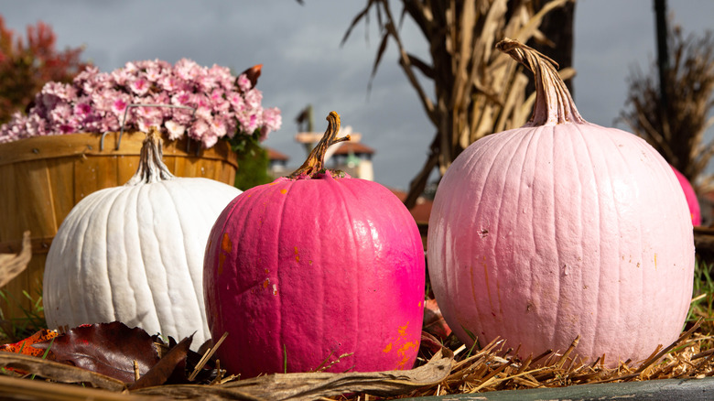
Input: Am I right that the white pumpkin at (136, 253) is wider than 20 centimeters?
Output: yep
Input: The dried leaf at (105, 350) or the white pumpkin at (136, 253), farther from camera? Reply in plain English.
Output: The white pumpkin.
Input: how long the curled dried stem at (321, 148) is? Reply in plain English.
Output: Probably 7.8 centimeters.
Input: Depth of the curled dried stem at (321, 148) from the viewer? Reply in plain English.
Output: The depth is 75.2 centimeters.
